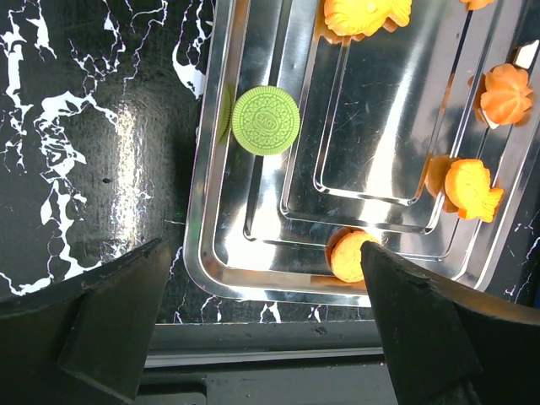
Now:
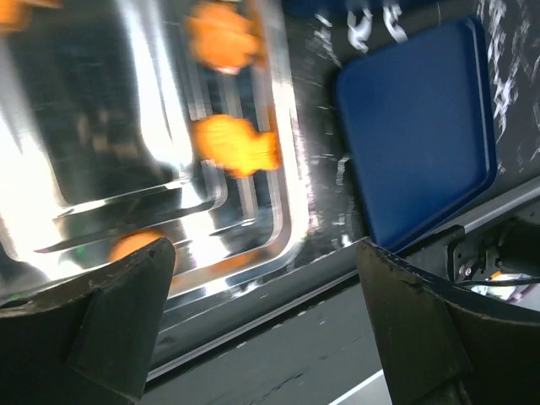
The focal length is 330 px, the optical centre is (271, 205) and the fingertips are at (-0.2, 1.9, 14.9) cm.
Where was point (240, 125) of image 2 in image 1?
[487, 174]
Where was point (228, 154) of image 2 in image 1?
[466, 195]
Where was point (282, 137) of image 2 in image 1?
[511, 198]
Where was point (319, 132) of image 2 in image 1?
[534, 204]
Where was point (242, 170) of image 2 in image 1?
[468, 212]
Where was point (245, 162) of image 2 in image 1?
[475, 207]
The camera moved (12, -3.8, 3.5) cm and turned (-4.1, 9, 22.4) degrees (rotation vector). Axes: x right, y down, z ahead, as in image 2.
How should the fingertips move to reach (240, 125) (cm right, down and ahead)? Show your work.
Match in image 1: (487, 174)
Lens distortion: small
Without the rotation = (487, 174) rotated by (4.1, -9, -22.4) degrees = (394, 88)
Disparity in x = 394 − 240 = 154 px
Pixels from centre = 394 − 271 = 123 px
Depth = (focal length × move right − pixels from centre × move ahead) / disparity = (330 × 12 − 123 × 3.5) / 154 = (3960 − 430.5) / 154 = 3529.5 / 154 = 22.9 cm
Right of the camera = (x − centre x) × depth / focal length = (240 − 271) × 22.9 / 330 = -2.2 cm
Down from the camera = (y − centre y) × depth / focal length = (125 − 205) × 22.9 / 330 = -5.6 cm
Offset = (right, down, depth) − fingertips = (-2.2, -5.6, 22.9) − (-0.2, 1.9, 14.9) = (-2.0, -7.5, 8.0) cm
Would closing now pinch that exact spot? no
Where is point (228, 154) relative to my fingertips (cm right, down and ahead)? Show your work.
Match in image 1: (466, 195)
Lens distortion: small
Without the rotation = (466, 195) rotated by (4.1, -9, -22.4) degrees = (383, 114)
Disparity in x = 383 − 228 = 155 px
Pixels from centre = 383 − 271 = 112 px
Depth = (focal length × move right − pixels from centre × move ahead) / disparity = (330 × 12 − 112 × 3.5) / 155 = (3960 − 392) / 155 = 3568 / 155 = 23.0 cm
Right of the camera = (x − centre x) × depth / focal length = (228 − 271) × 23.0 / 330 = -3.0 cm
Down from the camera = (y − centre y) × depth / focal length = (154 − 205) × 23.0 / 330 = -3.6 cm
Offset = (right, down, depth) − fingertips = (-3.0, -3.6, 23.0) − (-0.2, 1.9, 14.9) = (-2.8, -5.5, 8.1) cm
Would closing now pinch that exact spot? no
